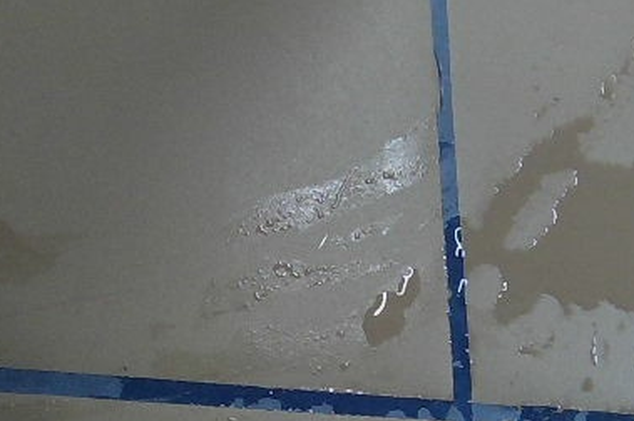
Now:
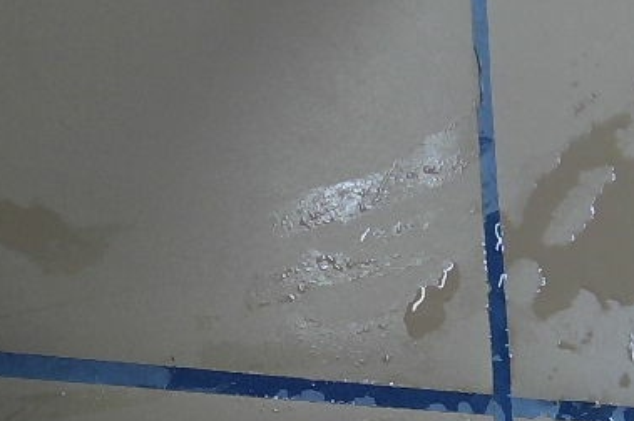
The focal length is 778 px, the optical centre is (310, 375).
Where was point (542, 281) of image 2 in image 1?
[503, 286]
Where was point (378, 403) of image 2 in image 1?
[337, 411]
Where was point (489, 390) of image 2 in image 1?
[449, 396]
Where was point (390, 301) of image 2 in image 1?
[349, 308]
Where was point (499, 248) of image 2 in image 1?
[459, 253]
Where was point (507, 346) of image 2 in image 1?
[468, 352]
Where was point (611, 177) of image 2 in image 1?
[574, 181]
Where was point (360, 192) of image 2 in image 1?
[318, 199]
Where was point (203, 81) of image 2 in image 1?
[157, 87]
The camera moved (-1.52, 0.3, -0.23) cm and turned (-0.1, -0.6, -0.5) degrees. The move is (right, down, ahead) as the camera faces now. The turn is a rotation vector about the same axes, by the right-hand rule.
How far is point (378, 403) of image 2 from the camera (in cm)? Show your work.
Match in image 1: (337, 411)
Lens distortion: small
Without the rotation = (337, 411) rotated by (0.1, 0.6, 0.5) degrees = (345, 410)
Shift in x = 345 - 378 = -33 px
Pixels from centre = 345 - 310 = 35 px
Depth = (focal length × move right - pixels from centre × move ahead) / shift = (778 × (-1.52) - 35 × (-0.23)) / (-33) = (-1182.56 - (-8.05)) / (-33) = -1174.51 / (-33) = 35.6 cm
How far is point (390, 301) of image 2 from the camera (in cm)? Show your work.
Match in image 1: (349, 308)
Lens distortion: small
Without the rotation = (349, 308) rotated by (0.1, 0.6, 0.5) degrees = (358, 307)
Shift in x = 358 - 390 = -32 px
Pixels from centre = 358 - 310 = 48 px
Depth = (focal length × move right - pixels from centre × move ahead) / shift = (778 × (-1.52) - 48 × (-0.23)) / (-32) = (-1182.56 - (-11.04)) / (-32) = -1171.52 / (-32) = 36.6 cm
